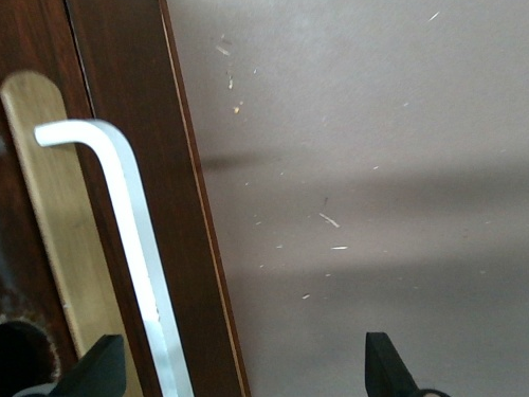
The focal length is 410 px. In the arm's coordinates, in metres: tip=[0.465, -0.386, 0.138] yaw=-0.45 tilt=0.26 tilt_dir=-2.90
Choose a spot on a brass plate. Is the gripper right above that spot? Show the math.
Brass plate: at (61, 253)
Spot straight below the gripper: (298, 228)
Offset right in the picture ≈ -0.069 m
Offset up in the picture ≈ 0.041 m, ignoring height (the point only appears below the landing spot because of the viewpoint)
Picture right, in the arm's axes = (cos(yaw), sin(yaw)) = (cos(-0.45), sin(-0.45)) = (0.900, -0.435)
Picture up, in the arm's axes = (-sin(yaw), cos(yaw)) = (0.435, 0.900)
Move = offset right · picture right + offset up · picture up = -0.069 · (0.900, -0.435) + 0.041 · (0.435, 0.900) = (-0.044, 0.067) m
New position = tip + move = (0.465, -0.386) + (-0.044, 0.067) = (0.421, -0.319) m
Length of the move = √((-0.044)² + 0.067²) = 0.080 m
Lined up (within 0.02 m)? 0.080 ≥ 0.02, so no
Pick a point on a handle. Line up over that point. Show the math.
Handle: at (130, 253)
Spot straight below the gripper: (298, 228)
Offset right in the picture ≈ -0.043 m
Offset up in the picture ≈ 0.041 m, ignoring height (the point only appears below the landing spot because of the viewpoint)
Picture right, in the arm's axes = (cos(yaw), sin(yaw)) = (cos(-0.45), sin(-0.45)) = (0.900, -0.435)
Picture up, in the arm's axes = (-sin(yaw), cos(yaw)) = (0.435, 0.900)
Move = offset right · picture right + offset up · picture up = -0.043 · (0.900, -0.435) + 0.041 · (0.435, 0.900) = (-0.021, 0.056) m
New position = tip + move = (0.465, -0.386) + (-0.021, 0.056) = (0.444, -0.330) m
Length of the move = √((-0.021)² + 0.056²) = 0.060 m
Lined up before the move (within 0.02 m)? 0.060 ≥ 0.02, so no
